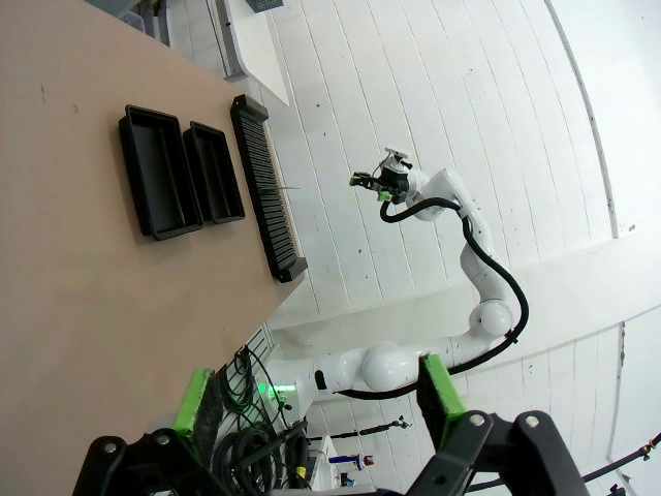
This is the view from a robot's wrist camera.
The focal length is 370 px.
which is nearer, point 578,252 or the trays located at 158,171 the trays located at 158,171
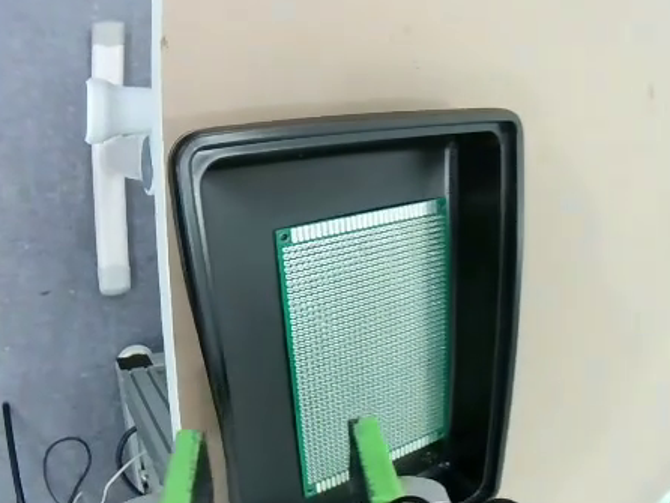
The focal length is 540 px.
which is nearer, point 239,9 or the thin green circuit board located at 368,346 point 239,9
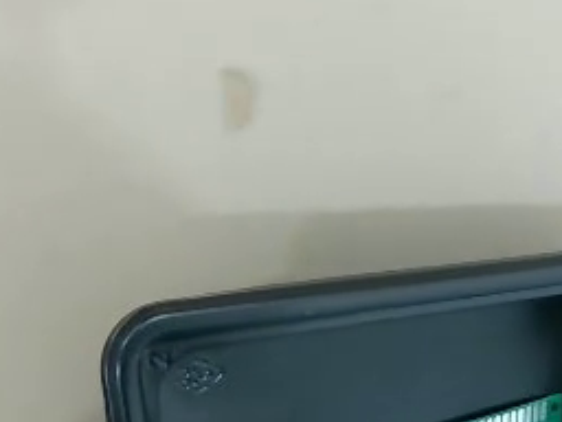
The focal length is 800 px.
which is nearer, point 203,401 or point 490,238 point 203,401
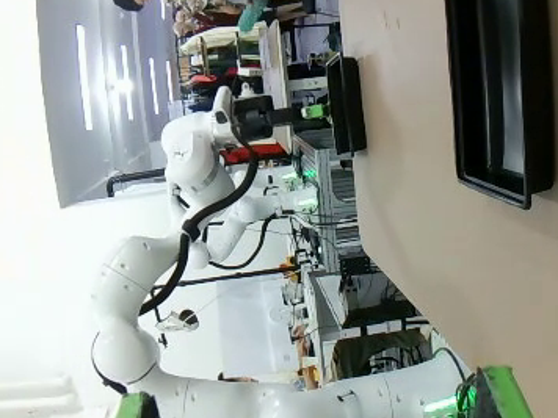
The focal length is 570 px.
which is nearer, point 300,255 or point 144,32 point 300,255
